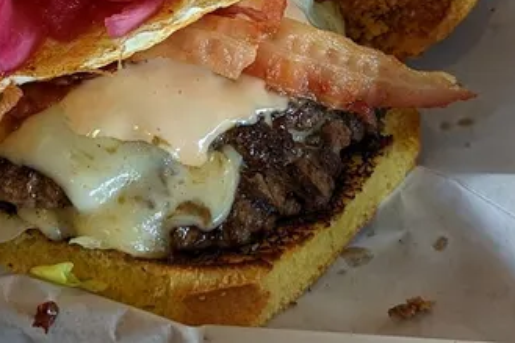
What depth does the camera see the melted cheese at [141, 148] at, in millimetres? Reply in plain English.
The melted cheese at [141, 148] sits 359 millimetres from the camera.
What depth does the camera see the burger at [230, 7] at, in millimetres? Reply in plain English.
The burger at [230, 7] sits 368 millimetres from the camera.
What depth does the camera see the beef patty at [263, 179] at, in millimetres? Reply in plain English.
The beef patty at [263, 179] sits 367 millimetres from the camera.
